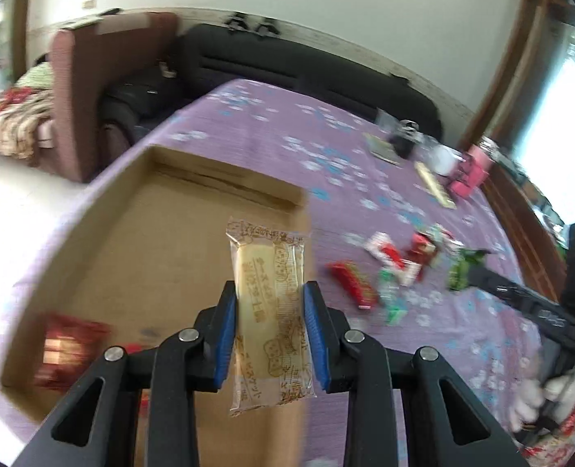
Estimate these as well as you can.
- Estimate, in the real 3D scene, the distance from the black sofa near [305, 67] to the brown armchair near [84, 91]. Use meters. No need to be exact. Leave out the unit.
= 1.21
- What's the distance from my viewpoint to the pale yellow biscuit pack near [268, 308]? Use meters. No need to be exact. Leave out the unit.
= 0.11
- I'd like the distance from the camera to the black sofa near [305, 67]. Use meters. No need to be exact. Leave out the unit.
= 1.23
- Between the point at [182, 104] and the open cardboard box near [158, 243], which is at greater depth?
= point at [182, 104]
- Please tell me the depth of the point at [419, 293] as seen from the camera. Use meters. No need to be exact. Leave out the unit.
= 0.29
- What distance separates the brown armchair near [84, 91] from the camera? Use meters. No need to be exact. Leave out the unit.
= 0.75
